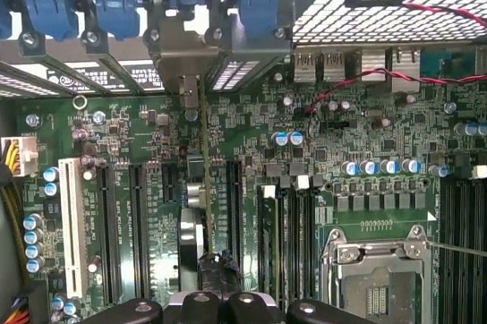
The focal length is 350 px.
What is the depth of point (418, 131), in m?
0.231
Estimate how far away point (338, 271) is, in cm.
23.0
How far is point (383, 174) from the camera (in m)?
0.231
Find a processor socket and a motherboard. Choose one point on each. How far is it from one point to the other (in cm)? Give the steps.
Processor socket: at (378, 280), depth ≈ 23.4 cm
Motherboard: at (322, 202), depth ≈ 23.1 cm
Offset in the image plane ≈ 6.5 cm
Depth offset = 23.4 - 23.1 = 0.3 cm
Straight-line distance = sqrt(offset in the image plane^2 + depth offset^2) = sqrt(6.5^2 + 0.3^2) = 6.5 cm
